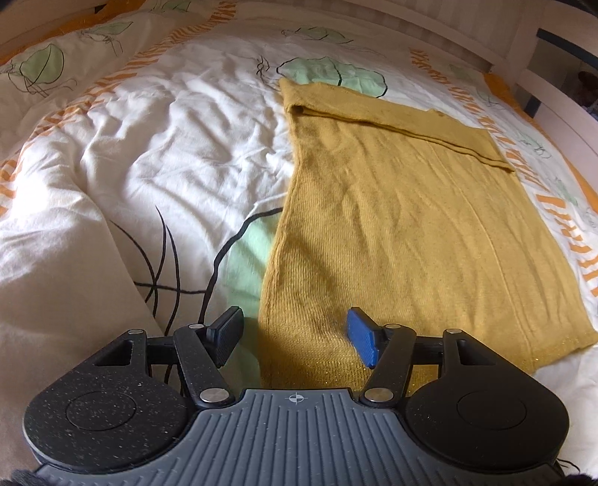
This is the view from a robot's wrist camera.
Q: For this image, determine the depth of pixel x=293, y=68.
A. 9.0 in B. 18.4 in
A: B
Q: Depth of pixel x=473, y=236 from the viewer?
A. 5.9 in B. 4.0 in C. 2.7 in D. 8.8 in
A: D
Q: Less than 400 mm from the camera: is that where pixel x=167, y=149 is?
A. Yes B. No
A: A
